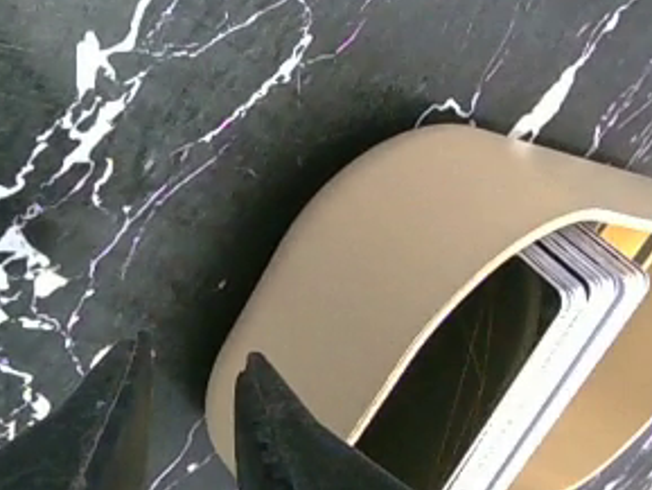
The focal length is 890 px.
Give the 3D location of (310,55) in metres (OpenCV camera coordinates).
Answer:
(-0.003, -0.035, 0.165)

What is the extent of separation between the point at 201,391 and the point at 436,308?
7.2 cm

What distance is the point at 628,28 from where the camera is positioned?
23.8cm

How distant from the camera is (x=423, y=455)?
0.178 meters

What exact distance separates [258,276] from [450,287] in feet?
0.163

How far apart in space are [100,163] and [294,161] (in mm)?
47

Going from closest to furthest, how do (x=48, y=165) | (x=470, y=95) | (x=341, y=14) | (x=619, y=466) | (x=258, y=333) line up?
1. (x=48, y=165)
2. (x=341, y=14)
3. (x=258, y=333)
4. (x=470, y=95)
5. (x=619, y=466)

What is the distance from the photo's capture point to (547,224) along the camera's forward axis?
168 millimetres

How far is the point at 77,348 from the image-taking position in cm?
17.0

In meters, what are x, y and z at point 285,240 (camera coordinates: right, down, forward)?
(-0.009, -0.001, 0.189)

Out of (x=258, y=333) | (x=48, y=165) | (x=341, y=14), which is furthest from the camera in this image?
(x=258, y=333)

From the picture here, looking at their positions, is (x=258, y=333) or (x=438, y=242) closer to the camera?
(x=438, y=242)

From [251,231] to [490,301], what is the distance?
0.164ft

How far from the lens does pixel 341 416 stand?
17.2 centimetres

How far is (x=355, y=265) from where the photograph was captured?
174 mm

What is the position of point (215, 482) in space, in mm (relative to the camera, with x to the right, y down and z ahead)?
(-30, 65, 240)

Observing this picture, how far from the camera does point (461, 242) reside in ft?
0.547

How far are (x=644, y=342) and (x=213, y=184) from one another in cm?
20.5

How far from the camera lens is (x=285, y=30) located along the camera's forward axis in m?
0.157

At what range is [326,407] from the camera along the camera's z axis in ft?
0.573

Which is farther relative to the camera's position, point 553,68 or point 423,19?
point 553,68

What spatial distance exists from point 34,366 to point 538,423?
9.9 centimetres

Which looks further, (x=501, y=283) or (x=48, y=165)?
(x=501, y=283)
